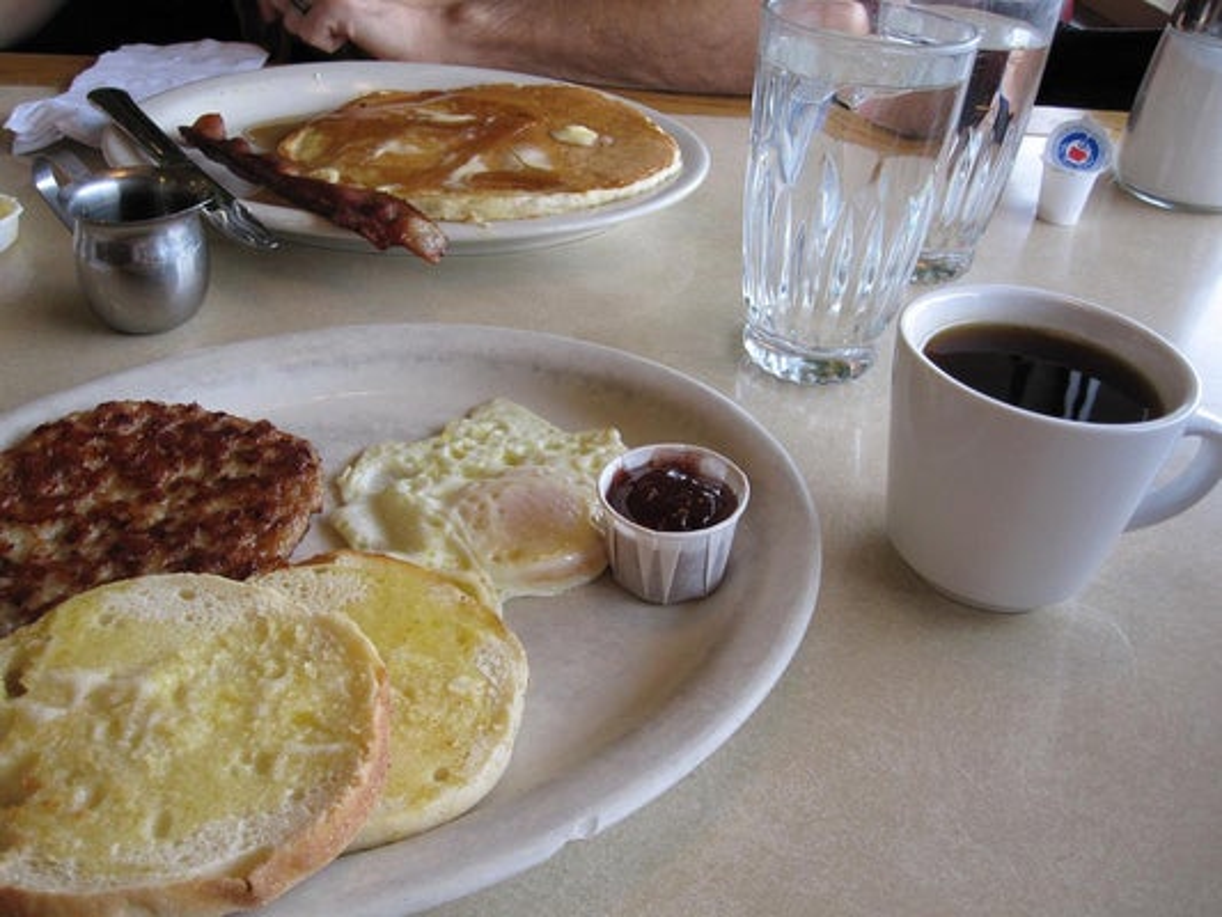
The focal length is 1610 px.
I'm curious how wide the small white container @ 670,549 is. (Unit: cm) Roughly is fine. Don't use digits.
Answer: Five centimetres
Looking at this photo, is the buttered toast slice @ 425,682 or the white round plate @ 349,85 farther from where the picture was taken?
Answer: The white round plate
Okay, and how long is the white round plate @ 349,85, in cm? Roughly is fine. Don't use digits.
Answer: Twenty-eight centimetres
